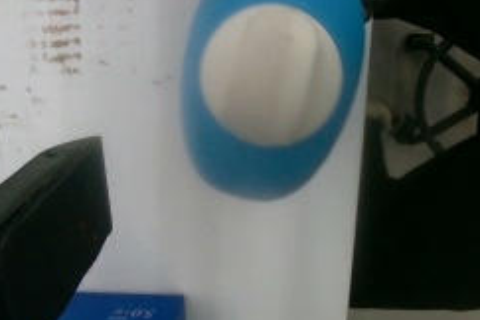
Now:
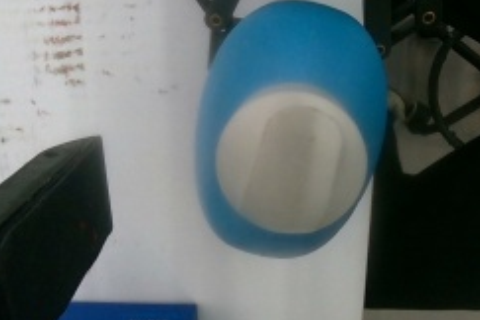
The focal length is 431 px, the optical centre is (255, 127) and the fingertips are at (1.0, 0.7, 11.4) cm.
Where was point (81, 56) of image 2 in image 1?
[79, 45]
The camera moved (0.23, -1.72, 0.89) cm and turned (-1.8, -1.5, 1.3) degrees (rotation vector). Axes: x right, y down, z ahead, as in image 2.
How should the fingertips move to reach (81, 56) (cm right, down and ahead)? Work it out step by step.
In image 1: (79, 45)
Lens distortion: small
Without the rotation = (79, 45) rotated by (1.8, 1.5, -1.3) degrees = (89, 36)
Disparity in y = 36 - 56 = -20 px
Pixels from centre = 36 - 127 = -91 px
Depth = (focal length * move down - pixels from centre * move ahead) / disparity = (431 * (-1.72) - (-91) * 0.89) / (-20) = (-741.32 - (-80.99)) / (-20) = -660.33 / (-20) = 33.0 cm
Right of the camera = (x - centre x) * depth / focal length = (81 - 255) * 33.0 / 431 = -13.3 cm
Down from the camera = (y - centre y) * depth / focal length = (56 - 127) * 33.0 / 431 = -5.4 cm
From the fingertips = (right, down, depth) - fingertips = (-13.3, -5.4, 33.0) - (1.0, 0.7, 11.4) = (-14.3, -6.1, 21.6) cm
Between the fingers? no
